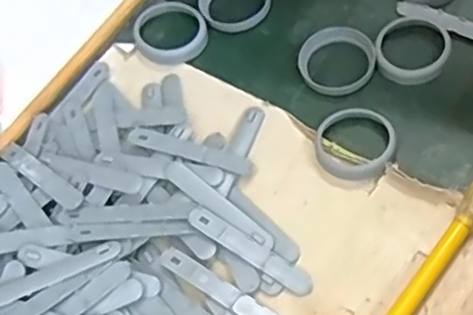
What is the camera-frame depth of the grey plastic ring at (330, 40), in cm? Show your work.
Opposite edges: (296, 61), (375, 61)
True size across the line of sight ≈ 6.1 cm
Size in the image = 375 - 296 = 79 px
Focal length ≈ 620 px
Distance from the camera = focal length × true size / size in the image = 620 × 6.1 / 79 = 47.9 cm
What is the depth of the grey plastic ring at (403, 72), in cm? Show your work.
Opposite edges: (374, 49), (451, 49)
True size across the line of sight ≈ 5.9 cm
Size in the image = 451 - 374 = 77 px
Distance from the camera = focal length × true size / size in the image = 620 × 5.9 / 77 = 47.5 cm
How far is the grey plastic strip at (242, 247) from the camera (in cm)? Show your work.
Opposite edges: (189, 213), (311, 290)
True size across the line of sight ≈ 9.6 cm
Size in the image = √((311 - 189)² + (290 - 213)²) = 144 px
Distance from the camera = focal length × true size / size in the image = 620 × 9.6 / 144 = 41.3 cm
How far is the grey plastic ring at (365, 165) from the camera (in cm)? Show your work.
Opposite edges: (314, 144), (396, 144)
True size across the line of sight ≈ 5.9 cm
Size in the image = 396 - 314 = 82 px
Distance from the camera = focal length × true size / size in the image = 620 × 5.9 / 82 = 44.6 cm
